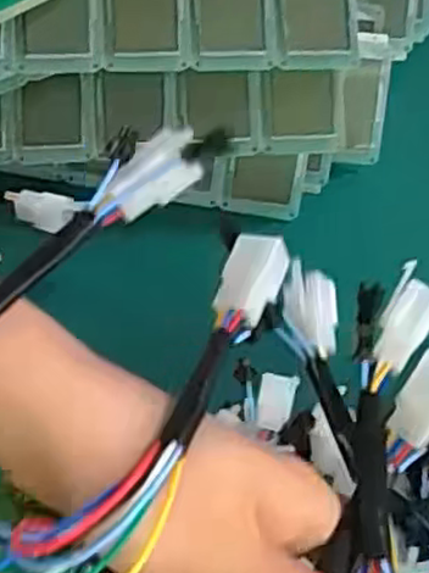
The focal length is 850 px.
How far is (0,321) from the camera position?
10.06 inches

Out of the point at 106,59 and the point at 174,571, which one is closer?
the point at 174,571

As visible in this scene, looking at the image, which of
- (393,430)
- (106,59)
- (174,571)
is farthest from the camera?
(106,59)

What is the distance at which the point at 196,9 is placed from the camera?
0.469 meters

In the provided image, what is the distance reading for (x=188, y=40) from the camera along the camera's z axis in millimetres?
467

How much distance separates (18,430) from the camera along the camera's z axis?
257 mm

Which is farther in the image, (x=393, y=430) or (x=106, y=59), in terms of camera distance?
(x=106, y=59)

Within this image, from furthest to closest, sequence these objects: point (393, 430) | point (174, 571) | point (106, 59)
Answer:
point (106, 59) > point (393, 430) > point (174, 571)

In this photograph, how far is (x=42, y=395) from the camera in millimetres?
253

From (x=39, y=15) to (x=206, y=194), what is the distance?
5.63 inches

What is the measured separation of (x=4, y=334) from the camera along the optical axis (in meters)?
0.254

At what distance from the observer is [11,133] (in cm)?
49.8

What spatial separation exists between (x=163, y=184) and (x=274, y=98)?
23.0 cm

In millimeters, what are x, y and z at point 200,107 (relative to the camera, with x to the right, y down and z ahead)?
(-8, -103, 481)

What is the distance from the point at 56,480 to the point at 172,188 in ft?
0.319

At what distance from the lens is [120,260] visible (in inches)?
21.25

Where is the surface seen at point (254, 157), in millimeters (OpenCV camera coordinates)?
(23, -76, 495)

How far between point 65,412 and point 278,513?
0.233ft

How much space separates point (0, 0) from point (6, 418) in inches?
10.41

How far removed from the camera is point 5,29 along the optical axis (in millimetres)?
443

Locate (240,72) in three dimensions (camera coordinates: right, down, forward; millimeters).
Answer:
(15, -122, 477)

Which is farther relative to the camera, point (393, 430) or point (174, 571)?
point (393, 430)

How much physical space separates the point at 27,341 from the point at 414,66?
0.406 meters
